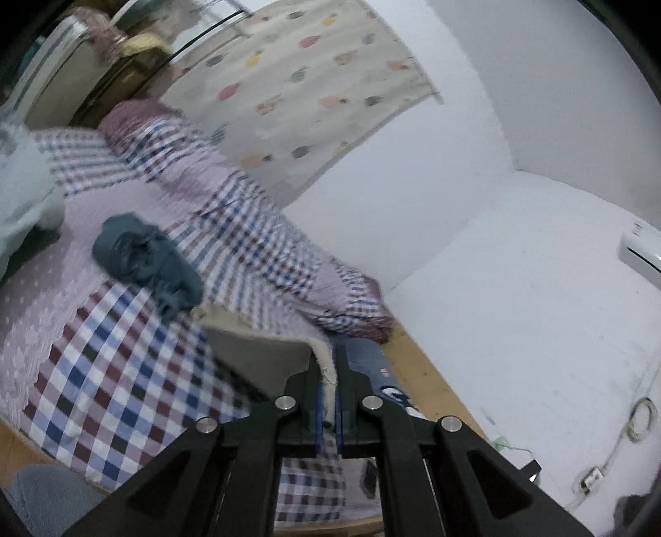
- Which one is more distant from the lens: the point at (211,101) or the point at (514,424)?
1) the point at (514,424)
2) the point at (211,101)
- 2
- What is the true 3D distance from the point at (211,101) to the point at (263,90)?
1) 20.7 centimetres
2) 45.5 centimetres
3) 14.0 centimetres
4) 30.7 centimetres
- 4
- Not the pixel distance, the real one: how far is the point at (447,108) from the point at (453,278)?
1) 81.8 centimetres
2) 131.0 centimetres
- 2
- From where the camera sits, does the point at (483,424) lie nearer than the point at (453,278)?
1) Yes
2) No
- 1
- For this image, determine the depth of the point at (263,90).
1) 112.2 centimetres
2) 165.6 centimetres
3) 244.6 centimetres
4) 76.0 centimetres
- 1
